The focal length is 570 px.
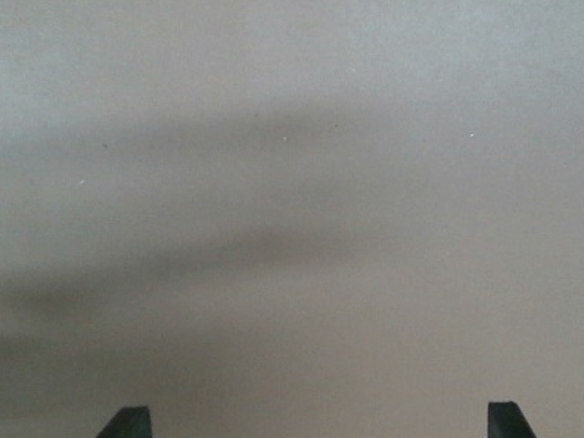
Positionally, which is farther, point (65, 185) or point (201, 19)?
point (65, 185)

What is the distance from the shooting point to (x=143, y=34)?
476mm

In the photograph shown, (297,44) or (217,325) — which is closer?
(297,44)

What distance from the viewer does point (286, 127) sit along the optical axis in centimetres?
47.9

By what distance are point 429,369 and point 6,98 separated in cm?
43.7

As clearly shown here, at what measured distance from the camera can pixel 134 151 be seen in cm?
50.3

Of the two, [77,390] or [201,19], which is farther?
[77,390]

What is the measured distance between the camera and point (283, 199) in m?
0.49

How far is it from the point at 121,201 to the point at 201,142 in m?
0.09

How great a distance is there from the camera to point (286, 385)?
1.770ft

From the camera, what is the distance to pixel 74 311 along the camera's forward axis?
1.802 ft

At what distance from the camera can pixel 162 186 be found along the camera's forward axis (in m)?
0.51

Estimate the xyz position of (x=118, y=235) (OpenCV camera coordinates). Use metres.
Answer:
(-0.151, 0.014, 0.524)

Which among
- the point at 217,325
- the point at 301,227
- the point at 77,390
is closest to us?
the point at 301,227

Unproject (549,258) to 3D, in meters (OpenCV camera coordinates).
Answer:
(0.224, 0.035, 0.475)

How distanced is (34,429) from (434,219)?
0.43 m

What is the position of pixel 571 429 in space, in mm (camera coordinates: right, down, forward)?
(263, 199, 512)

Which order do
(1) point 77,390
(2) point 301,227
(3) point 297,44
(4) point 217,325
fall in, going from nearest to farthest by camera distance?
(3) point 297,44 < (2) point 301,227 < (4) point 217,325 < (1) point 77,390

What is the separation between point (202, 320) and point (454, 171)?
262 mm

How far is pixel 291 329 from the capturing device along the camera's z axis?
1.722 feet

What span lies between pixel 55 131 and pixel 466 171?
0.35 meters

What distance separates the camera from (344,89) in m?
0.46

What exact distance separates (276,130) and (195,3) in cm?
11.9
